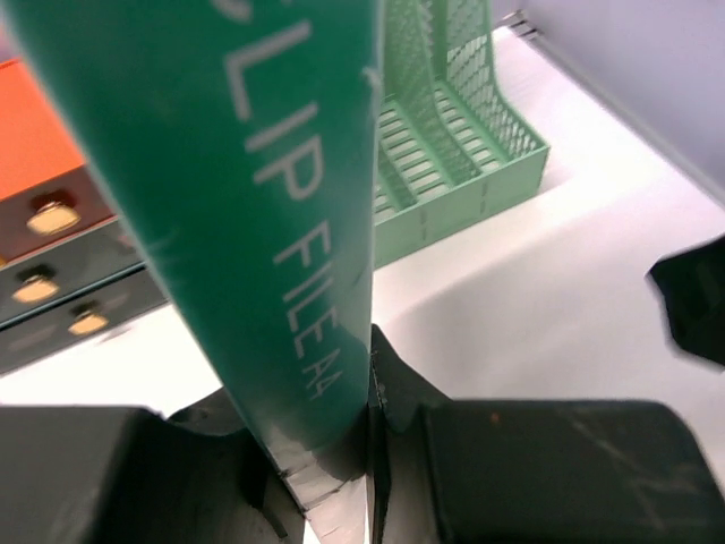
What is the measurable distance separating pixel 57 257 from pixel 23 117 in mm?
146

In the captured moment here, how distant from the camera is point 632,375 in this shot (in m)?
0.455

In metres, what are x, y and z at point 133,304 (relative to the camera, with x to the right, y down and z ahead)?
(-0.291, 0.033, 0.569)

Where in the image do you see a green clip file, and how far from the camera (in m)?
(262, 204), 0.046 m

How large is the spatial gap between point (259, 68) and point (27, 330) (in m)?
0.639

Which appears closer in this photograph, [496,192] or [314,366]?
[314,366]

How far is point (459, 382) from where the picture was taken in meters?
0.481

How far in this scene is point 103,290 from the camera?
1.733ft

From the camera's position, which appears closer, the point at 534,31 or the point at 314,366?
the point at 314,366

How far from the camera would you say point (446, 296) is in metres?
0.531

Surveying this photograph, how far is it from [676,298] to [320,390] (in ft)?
0.699

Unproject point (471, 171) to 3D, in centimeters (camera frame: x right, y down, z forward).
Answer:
(13.7, -12.9, 53.2)

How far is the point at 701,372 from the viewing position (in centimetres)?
44.5

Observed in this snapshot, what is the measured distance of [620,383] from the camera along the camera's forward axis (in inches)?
17.85

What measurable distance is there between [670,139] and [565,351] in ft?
1.198

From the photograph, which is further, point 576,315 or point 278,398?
point 576,315

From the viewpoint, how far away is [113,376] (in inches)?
21.87

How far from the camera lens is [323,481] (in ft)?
0.329
